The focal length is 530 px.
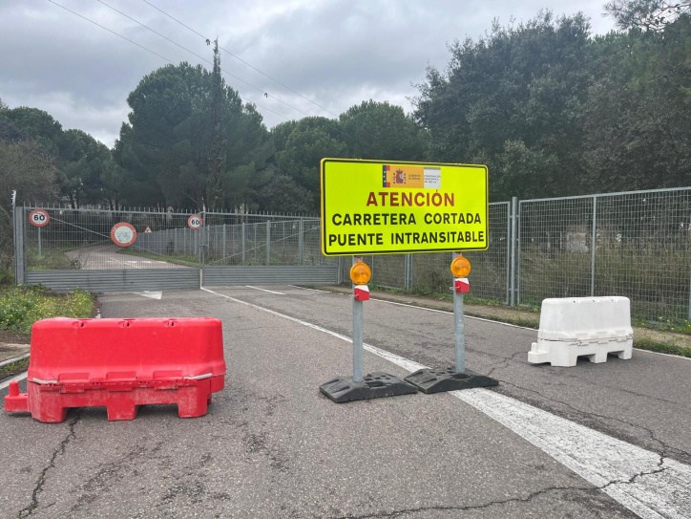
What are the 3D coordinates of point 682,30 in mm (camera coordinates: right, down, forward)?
(9506, -6454, 14812)

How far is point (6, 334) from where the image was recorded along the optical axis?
8.04 metres

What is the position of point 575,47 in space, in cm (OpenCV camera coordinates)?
(1098, -1009, 2505)

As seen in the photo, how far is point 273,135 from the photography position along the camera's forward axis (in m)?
61.4

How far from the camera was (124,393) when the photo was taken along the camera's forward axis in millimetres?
4387

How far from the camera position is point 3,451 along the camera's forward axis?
370 cm

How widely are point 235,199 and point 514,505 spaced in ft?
152

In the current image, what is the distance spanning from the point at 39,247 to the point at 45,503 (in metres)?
14.1

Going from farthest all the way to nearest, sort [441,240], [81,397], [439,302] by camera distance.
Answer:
1. [439,302]
2. [441,240]
3. [81,397]

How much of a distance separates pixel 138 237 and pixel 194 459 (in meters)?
14.1

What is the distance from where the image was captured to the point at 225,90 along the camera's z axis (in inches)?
1930

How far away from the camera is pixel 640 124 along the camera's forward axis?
57.3 feet

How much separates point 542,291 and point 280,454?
9.27 m

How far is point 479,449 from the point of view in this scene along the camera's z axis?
12.1ft

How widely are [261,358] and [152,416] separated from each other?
2292mm

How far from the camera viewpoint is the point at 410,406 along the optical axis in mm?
4699

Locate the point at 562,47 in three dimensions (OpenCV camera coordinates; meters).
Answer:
(10.35, -10.10, 25.06)

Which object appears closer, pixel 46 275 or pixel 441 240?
pixel 441 240

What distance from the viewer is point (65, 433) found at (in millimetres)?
4094

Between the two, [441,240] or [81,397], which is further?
[441,240]

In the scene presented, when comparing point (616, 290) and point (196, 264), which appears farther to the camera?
point (196, 264)

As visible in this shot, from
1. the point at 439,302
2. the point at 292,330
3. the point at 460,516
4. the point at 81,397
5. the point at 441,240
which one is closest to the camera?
the point at 460,516

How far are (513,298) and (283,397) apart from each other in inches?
329
